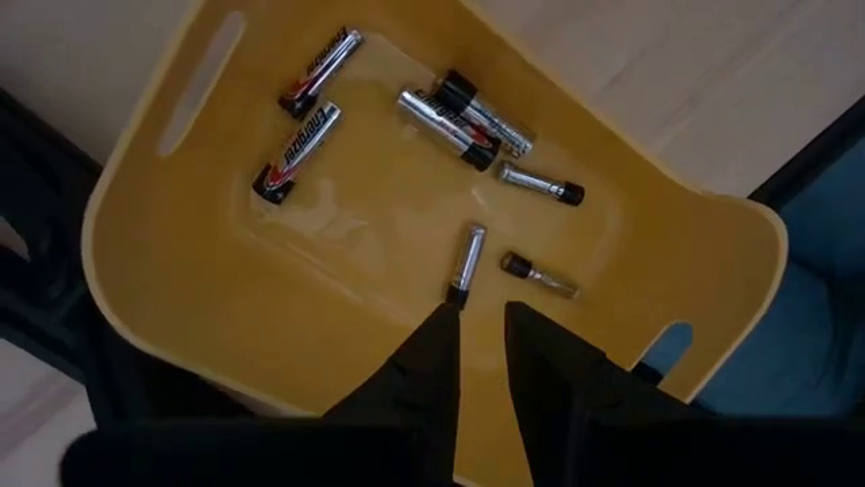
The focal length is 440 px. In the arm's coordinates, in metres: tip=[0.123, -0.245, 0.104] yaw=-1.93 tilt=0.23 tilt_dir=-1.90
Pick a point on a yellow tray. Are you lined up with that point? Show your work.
Yellow tray: pixel (137, 191)
Spot straight below the gripper: (407, 215)
Offset right in the image ≈ -0.086 m
Offset up in the image ≈ 0.029 m
Image right, in the arm's axes = (cos(yaw), sin(yaw)) = (cos(-1.93), sin(-1.93)) = (-0.352, -0.936)
Image up, in the arm's axes = (-sin(yaw), cos(yaw)) = (0.936, -0.352)
Move = offset right × image right + offset up × image up = -0.086 × (-0.352, -0.936) + 0.029 × (0.936, -0.352) = (0.057, 0.070) m
New position = tip + move = (0.123, -0.245) + (0.057, 0.070) = (0.180, -0.175) m
Length of the move = √(0.057² + 0.070²) = 0.090 m
Lined up (within 0.02 m)? 0.090 ≥ 0.02, so no
